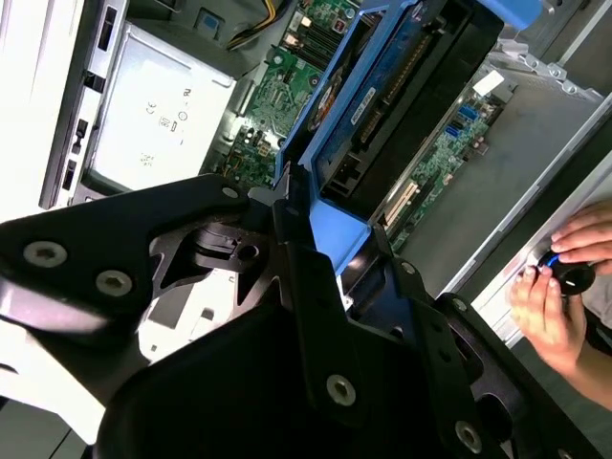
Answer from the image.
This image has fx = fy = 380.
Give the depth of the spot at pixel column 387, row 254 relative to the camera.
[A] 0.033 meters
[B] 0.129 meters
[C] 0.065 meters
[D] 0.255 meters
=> B
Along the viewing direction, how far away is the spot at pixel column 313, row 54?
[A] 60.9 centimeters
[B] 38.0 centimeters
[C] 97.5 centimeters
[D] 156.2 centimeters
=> B
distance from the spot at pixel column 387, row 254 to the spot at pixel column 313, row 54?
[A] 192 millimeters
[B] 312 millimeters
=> B
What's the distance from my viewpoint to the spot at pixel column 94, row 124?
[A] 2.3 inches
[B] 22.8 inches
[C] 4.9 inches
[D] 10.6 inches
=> D
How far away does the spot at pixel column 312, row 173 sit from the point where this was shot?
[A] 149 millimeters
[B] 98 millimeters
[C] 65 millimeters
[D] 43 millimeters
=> A
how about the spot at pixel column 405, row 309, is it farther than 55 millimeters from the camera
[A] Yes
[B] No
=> A
